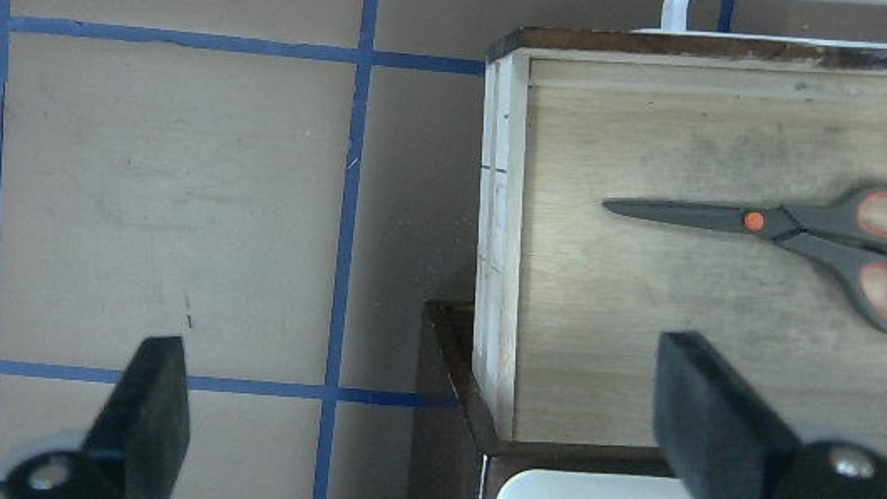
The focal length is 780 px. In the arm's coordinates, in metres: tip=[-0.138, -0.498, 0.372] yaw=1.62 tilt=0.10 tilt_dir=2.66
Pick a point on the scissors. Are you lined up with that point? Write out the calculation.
Scissors: pixel (840, 235)
Spot straight below the gripper: (366, 146)
Error right in the image ≈ 0.249 m
Error up in the image ≈ -0.039 m
Image right, in the arm's axes = (cos(yaw), sin(yaw)) = (cos(1.62), sin(1.62)) = (-0.049, 0.999)
Image up, in the arm's axes = (-sin(yaw), cos(yaw)) = (-0.999, -0.049)
Move = error right * image right + error up * image up = 0.249 * (-0.049, 0.999) + (-0.039) * (-0.999, -0.049) = (0.027, 0.251) m
Target = tip + move = (-0.138, -0.498) + (0.027, 0.251) = (-0.111, -0.247) m
Distance to move = sqrt(0.027^2 + 0.251^2) = 0.252 m
Lined up (within 0.02 m)? 0.252 >= 0.02, so no
